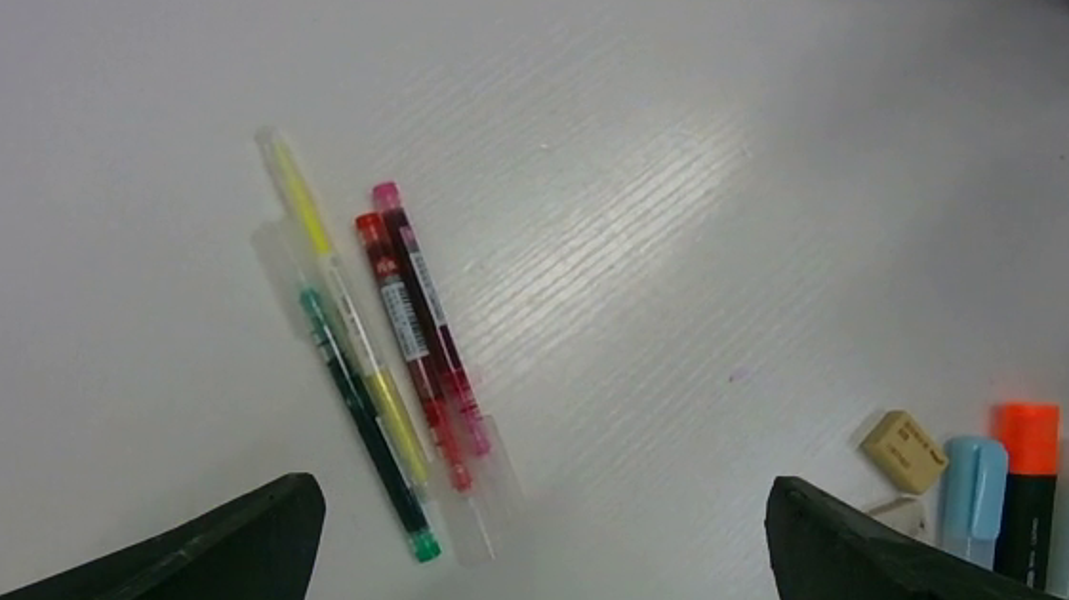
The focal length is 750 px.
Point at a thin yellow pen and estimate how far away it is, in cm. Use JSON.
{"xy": [279, 159], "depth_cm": 27.9}
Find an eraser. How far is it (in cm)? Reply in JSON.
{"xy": [904, 454], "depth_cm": 32.2}
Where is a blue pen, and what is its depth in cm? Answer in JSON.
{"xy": [972, 501], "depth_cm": 32.5}
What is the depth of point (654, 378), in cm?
30.9
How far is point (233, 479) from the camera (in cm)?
27.6
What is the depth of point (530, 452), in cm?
29.9
